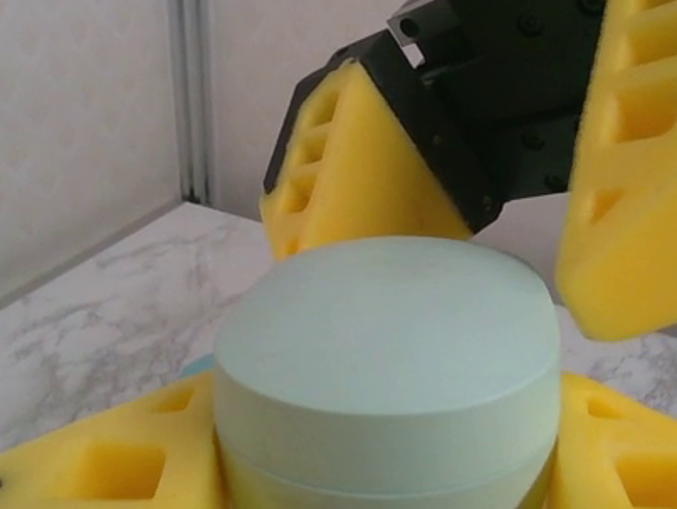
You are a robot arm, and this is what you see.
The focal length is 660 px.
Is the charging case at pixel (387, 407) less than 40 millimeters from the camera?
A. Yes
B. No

B

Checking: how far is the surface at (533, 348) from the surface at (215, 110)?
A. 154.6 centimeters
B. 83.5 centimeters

B

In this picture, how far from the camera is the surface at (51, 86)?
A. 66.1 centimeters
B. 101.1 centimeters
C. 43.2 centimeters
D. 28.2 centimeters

A

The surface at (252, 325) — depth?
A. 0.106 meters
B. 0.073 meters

B

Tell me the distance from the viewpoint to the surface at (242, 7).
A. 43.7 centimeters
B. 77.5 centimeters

B

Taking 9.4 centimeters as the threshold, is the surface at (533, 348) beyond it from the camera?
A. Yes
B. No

B

